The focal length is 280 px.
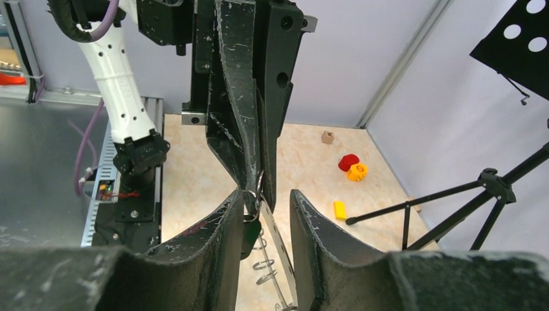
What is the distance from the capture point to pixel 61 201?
20.88 inches

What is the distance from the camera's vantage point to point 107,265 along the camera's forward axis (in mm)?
32

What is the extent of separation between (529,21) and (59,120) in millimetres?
959

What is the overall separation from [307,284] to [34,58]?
2.783 feet

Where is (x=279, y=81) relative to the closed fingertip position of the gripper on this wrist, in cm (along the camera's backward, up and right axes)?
(-2.2, 6.7, 0.7)

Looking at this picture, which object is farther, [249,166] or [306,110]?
[306,110]

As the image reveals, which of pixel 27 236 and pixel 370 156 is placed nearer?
pixel 27 236

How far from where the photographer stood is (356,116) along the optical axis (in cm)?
106.5

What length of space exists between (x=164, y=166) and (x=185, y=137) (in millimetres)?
114

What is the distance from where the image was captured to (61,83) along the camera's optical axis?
714 mm

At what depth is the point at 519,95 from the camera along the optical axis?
24.67 inches

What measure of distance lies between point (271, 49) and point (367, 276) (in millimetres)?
148

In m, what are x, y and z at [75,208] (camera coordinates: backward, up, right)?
(-0.531, -0.097, -0.382)

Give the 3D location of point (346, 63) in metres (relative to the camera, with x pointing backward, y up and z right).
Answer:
(-0.871, 0.294, 0.225)

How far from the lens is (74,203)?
0.54m

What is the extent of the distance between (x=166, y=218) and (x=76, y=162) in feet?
0.76

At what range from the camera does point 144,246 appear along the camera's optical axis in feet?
1.72

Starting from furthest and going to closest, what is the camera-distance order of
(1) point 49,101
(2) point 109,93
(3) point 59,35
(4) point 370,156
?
1. (4) point 370,156
2. (1) point 49,101
3. (3) point 59,35
4. (2) point 109,93

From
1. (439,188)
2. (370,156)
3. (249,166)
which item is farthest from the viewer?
(370,156)

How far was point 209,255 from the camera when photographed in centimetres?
6.9

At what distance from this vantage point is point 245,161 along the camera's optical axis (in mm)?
163

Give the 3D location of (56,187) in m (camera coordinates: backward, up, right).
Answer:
(-0.547, -0.059, -0.431)

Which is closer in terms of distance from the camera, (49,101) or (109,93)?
(109,93)

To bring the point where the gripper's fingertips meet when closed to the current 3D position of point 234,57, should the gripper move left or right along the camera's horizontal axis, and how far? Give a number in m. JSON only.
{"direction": "left", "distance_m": 0.019}

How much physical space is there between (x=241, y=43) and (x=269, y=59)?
0.02 meters

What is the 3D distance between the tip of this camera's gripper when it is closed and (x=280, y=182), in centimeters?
59.2

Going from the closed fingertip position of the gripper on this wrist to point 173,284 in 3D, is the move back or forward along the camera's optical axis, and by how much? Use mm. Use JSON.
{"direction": "back", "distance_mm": 103}
